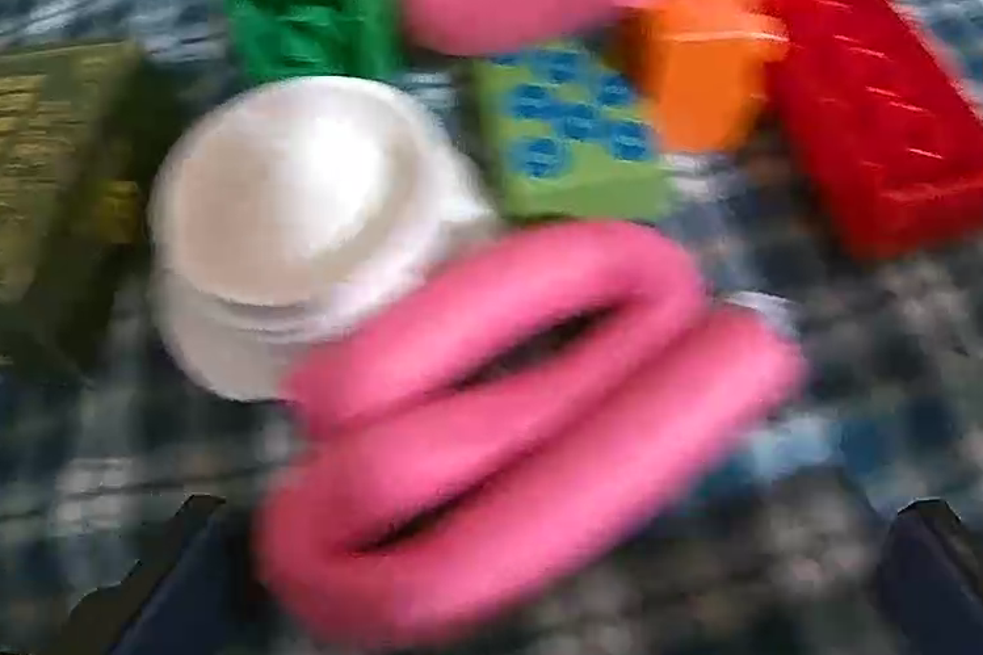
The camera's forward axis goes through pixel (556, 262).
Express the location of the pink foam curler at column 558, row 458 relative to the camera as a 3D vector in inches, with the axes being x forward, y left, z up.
(4.3, 0.0, -1.0)
